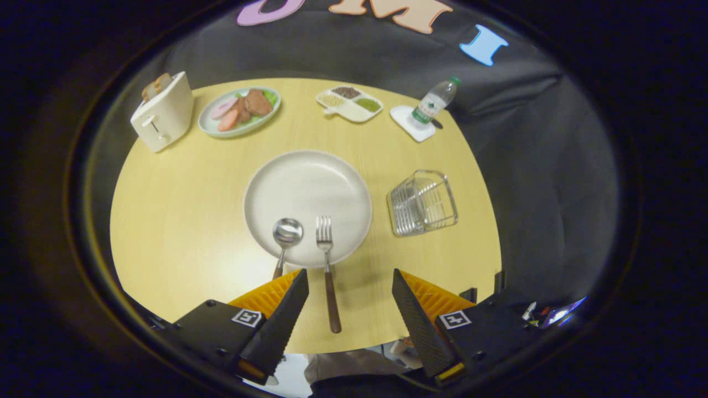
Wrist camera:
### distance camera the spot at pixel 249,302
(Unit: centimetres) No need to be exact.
Approx. 8 cm.

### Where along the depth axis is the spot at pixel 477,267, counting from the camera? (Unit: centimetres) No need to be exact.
Approx. 36 cm.

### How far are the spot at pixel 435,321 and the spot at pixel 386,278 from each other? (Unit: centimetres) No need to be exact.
Approx. 23 cm.

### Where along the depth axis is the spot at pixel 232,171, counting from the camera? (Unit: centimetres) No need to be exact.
Approx. 27 cm.

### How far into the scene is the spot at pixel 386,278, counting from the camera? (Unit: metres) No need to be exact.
Approx. 0.28 m.

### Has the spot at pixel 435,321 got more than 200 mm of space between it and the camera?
No.

